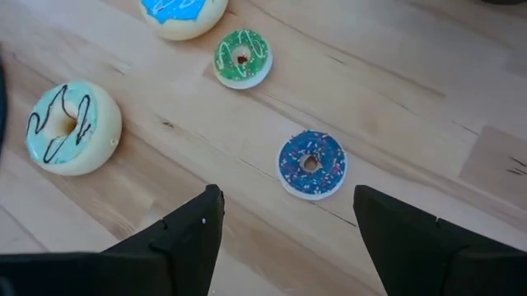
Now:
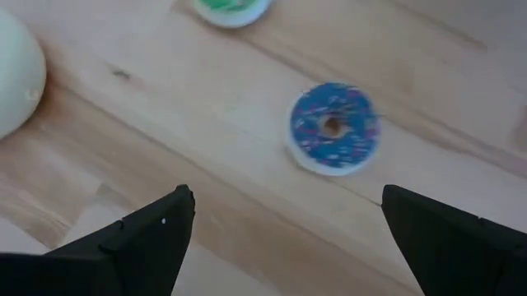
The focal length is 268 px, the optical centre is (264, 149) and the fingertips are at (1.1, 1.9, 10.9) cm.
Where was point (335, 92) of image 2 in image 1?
[311, 139]
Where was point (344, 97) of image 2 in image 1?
[317, 143]
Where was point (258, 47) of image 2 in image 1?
[263, 102]
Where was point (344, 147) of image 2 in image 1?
[315, 179]
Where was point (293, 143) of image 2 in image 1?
[281, 176]
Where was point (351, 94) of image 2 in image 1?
[323, 140]
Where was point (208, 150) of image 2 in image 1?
[226, 179]
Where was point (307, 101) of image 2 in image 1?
[290, 146]
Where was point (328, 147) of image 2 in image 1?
[304, 179]
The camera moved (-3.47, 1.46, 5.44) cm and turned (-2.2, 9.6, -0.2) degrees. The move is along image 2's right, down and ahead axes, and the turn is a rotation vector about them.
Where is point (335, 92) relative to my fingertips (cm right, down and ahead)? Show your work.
Same point in image 1: (311, 139)
Lens distortion: small
Corrected for the turn = (311, 139) rotated by (2.2, -9.6, 0.2) degrees = (266, 129)
Parallax in x = 266 - 335 = -69 px
Pixels from centre = 266 - 264 = 2 px
Depth = (focal length * move right - pixels from centre * move ahead) / parallax = (268 * (-3.47) - 2 * 5.44) / (-69) = (-929.96 - 10.88) / (-69) = -940.84 / (-69) = 13.6 cm
Right of the camera = (x - centre x) * depth / focal length = (335 - 264) * 13.6 / 268 = 3.6 cm
Down from the camera = (y - centre y) * depth / focal length = (92 - 149) * 13.6 / 268 = -2.9 cm
Offset = (right, down, depth) - fingertips = (3.6, -2.9, 13.6) - (1.1, 1.9, 10.9) = (2.5, -4.8, 2.7) cm
Between the fingers? no
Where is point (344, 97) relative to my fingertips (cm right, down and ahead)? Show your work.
Same point in image 1: (317, 143)
Lens distortion: small
Corrected for the turn = (317, 143) rotated by (2.2, -9.6, 0.2) degrees = (272, 133)
Parallax in x = 272 - 344 = -72 px
Pixels from centre = 272 - 264 = 8 px
Depth = (focal length * move right - pixels from centre * move ahead) / parallax = (268 * (-3.47) - 8 * 5.44) / (-72) = (-929.96 - 43.52) / (-72) = -973.48 / (-72) = 13.5 cm
Right of the camera = (x - centre x) * depth / focal length = (344 - 264) * 13.5 / 268 = 4.0 cm
Down from the camera = (y - centre y) * depth / focal length = (97 - 149) * 13.5 / 268 = -2.6 cm
Offset = (right, down, depth) - fingertips = (4.0, -2.6, 13.5) - (1.1, 1.9, 10.9) = (2.9, -4.5, 2.6) cm
Between the fingers? no
